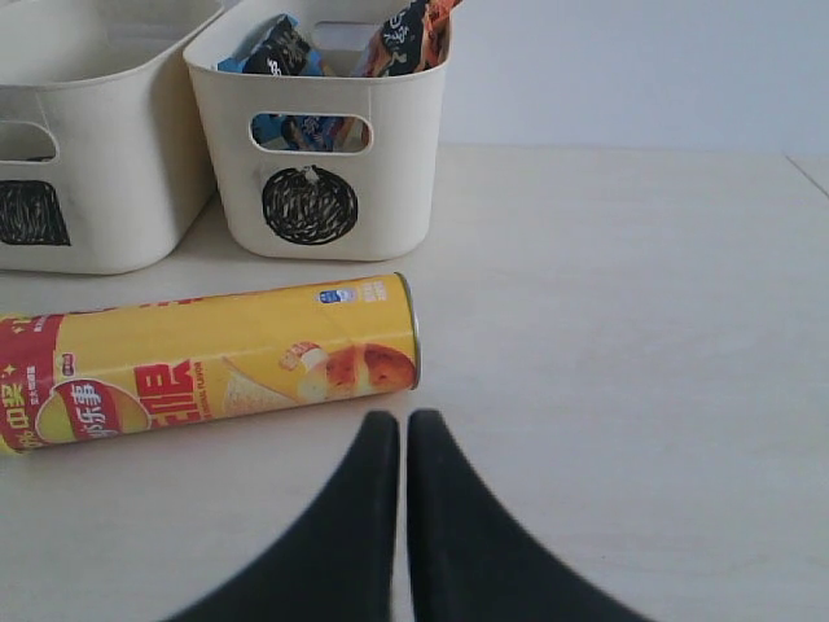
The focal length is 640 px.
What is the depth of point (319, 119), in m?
0.543
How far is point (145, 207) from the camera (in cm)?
44.6
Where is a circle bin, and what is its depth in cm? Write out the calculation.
Pixel: (381, 182)
Endpoints: (205, 130), (438, 130)
Size in the image = 438 - 205 = 233 px
Physical size ≈ 15.7 cm
Distance from the camera = focal length * physical size / size in the image = 640 * 15.7 / 233 = 43.1 cm
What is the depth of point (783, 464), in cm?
33.5
